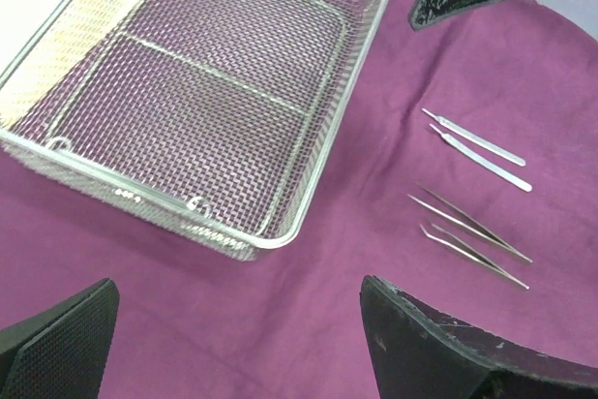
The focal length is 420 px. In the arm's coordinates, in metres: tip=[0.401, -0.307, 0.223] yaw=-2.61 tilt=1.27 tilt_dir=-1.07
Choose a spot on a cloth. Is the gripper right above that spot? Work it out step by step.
Cloth: pixel (239, 363)
Spot straight below the gripper: (211, 353)
Error right in the image ≈ 0.022 m
Error up in the image ≈ -0.007 m
Image right, in the arm's axes = (cos(yaw), sin(yaw)) = (cos(-2.61), sin(-2.61)) = (-0.862, -0.507)
Image up, in the arm's axes = (-sin(yaw), cos(yaw)) = (0.507, -0.862)
Move = error right * image right + error up * image up = 0.022 * (-0.862, -0.507) + (-0.007) * (0.507, -0.862) = (-0.023, -0.005) m
New position = tip + move = (0.401, -0.307) + (-0.023, -0.005) = (0.378, -0.312) m
Distance to move = sqrt((-0.023)^2 + (-0.005)^2) = 0.024 m
Lined up (within 0.02 m)? 0.024 >= 0.02, so no
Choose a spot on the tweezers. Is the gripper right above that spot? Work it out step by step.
Tweezers: pixel (463, 222)
Spot straight below the gripper: (211, 353)
Error right in the image ≈ 0.244 m
Error up in the image ≈ 0.127 m
Image right, in the arm's axes = (cos(yaw), sin(yaw)) = (cos(-2.61), sin(-2.61)) = (-0.862, -0.507)
Image up, in the arm's axes = (-sin(yaw), cos(yaw)) = (0.507, -0.862)
Move = error right * image right + error up * image up = 0.244 * (-0.862, -0.507) + 0.127 * (0.507, -0.862) = (-0.146, -0.233) m
New position = tip + move = (0.401, -0.307) + (-0.146, -0.233) = (0.255, -0.540) m
Distance to move = sqrt((-0.146)^2 + (-0.233)^2) = 0.275 m
Lined up (within 0.02 m)? 0.275 >= 0.02, so no
